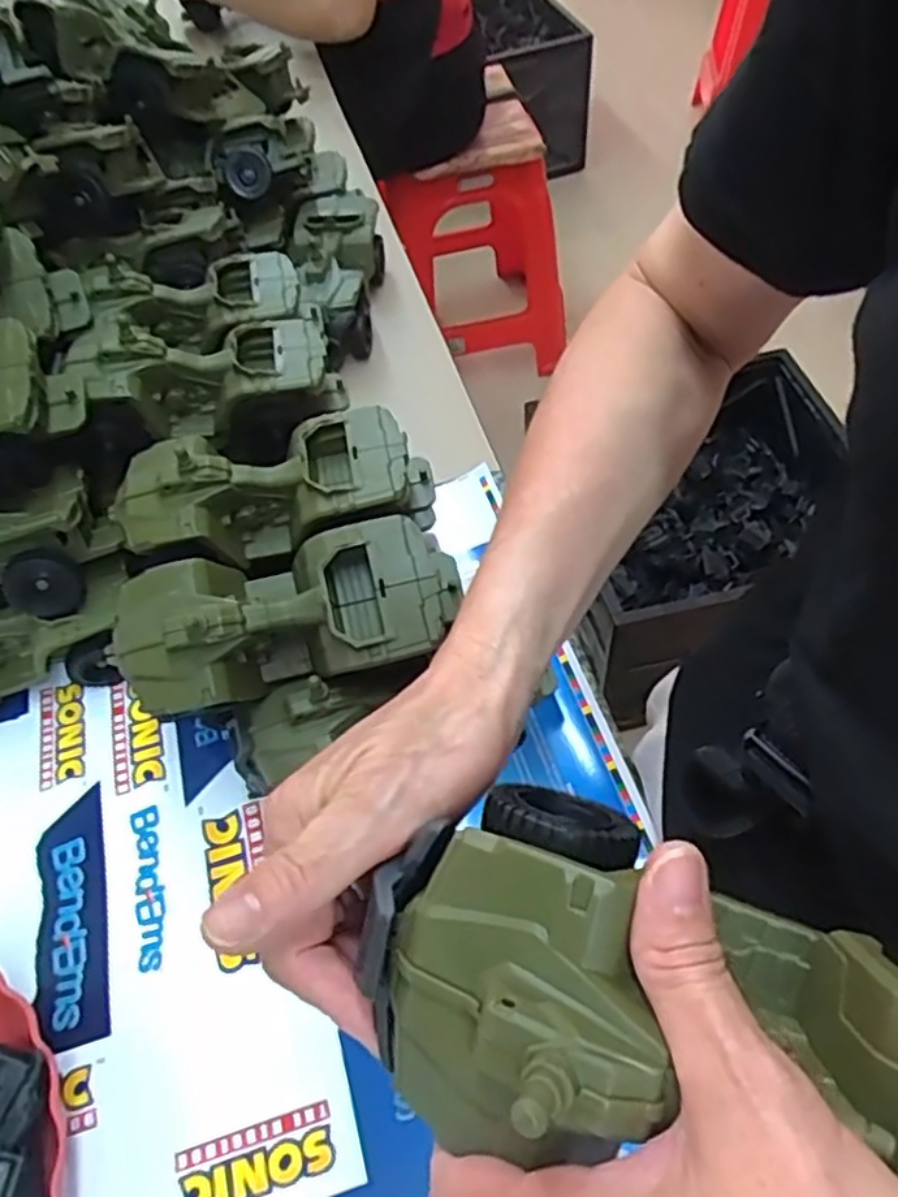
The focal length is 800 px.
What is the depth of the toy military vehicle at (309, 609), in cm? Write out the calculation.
Edge pixels: (112, 652), (459, 578)
Physical size ≈ 19.8 cm
Apparent size = √((459 − 112)² + (652 − 578)²) = 355 px
Distance from the camera = focal length × physical size / apparent size = 800 × 19.8 / 355 = 44.6 cm
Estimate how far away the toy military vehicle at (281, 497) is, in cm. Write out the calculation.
Edge pixels: (113, 518), (428, 466)
Physical size ≈ 19.6 cm
Apparent size = √((428 − 113)² + (518 − 466)²) = 319 px
Distance from the camera = focal length × physical size / apparent size = 800 × 19.6 / 319 = 49.2 cm
